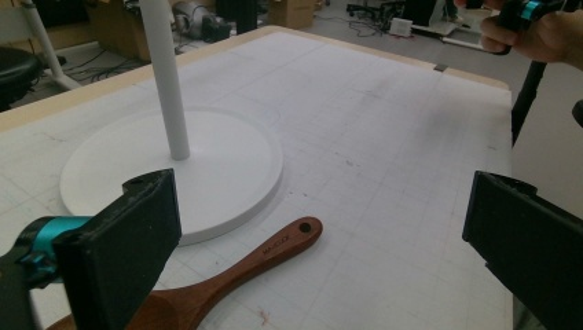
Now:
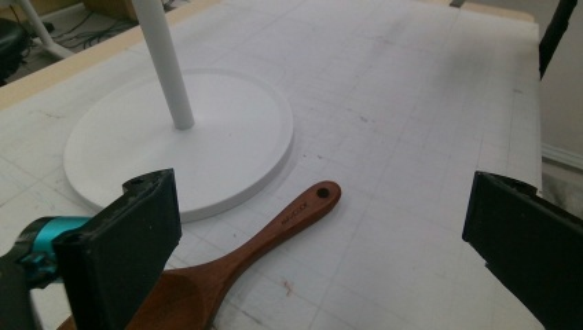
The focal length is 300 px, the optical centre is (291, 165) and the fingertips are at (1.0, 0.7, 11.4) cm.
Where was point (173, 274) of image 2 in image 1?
[153, 295]
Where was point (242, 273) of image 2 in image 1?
[220, 300]
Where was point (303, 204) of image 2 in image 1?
[285, 236]
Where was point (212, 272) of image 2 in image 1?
[191, 296]
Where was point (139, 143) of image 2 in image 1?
[135, 169]
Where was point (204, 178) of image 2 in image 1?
[193, 205]
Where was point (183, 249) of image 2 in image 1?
[165, 273]
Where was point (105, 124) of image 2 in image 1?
[104, 150]
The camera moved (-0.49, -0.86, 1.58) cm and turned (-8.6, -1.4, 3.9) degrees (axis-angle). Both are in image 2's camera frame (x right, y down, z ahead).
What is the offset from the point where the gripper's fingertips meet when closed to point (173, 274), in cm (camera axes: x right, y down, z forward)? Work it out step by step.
Same point in image 1: (153, 295)
Lens distortion: small
Without the rotation = (153, 295) rotated by (8.6, 1.4, -3.9) degrees = (176, 252)
Shift in y = 252 − 274 = -22 px
Pixels from centre = 252 − 165 = 87 px
Depth = (focal length × move down − pixels from centre × move ahead) / shift = (300 × (-0.86) − 87 × 1.58) / (-22) = (-258 − 137.46) / (-22) = -395.46 / (-22) = 18.0 cm
Right of the camera = (x − centre x) × depth / focal length = (173 − 291) × 18.0 / 300 = -7.1 cm
Down from the camera = (y − centre y) × depth / focal length = (274 − 165) × 18.0 / 300 = 6.5 cm
Offset = (right, down, depth) − fingertips = (-7.1, 6.5, 18.0) − (1.0, 0.7, 11.4) = (-8.1, 5.8, 6.6) cm
Between the fingers? no
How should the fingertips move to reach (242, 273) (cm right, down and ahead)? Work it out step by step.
Same point in image 1: (220, 300)
Lens distortion: small
Without the rotation = (220, 300) rotated by (8.6, 1.4, -3.9) degrees = (239, 252)
Shift in y = 252 − 273 = -21 px
Pixels from centre = 252 − 165 = 87 px
Depth = (focal length × move down − pixels from centre × move ahead) / shift = (300 × (-0.86) − 87 × 1.58) / (-21) = (-258 − 137.46) / (-21) = -395.46 / (-21) = 18.8 cm
Right of the camera = (x − centre x) × depth / focal length = (242 − 291) × 18.8 / 300 = -3.1 cm
Down from the camera = (y − centre y) × depth / focal length = (273 − 165) × 18.8 / 300 = 6.8 cm
Offset = (right, down, depth) − fingertips = (-3.1, 6.8, 18.8) − (1.0, 0.7, 11.4) = (-4.1, 6.1, 7.4) cm
Between the fingers? no
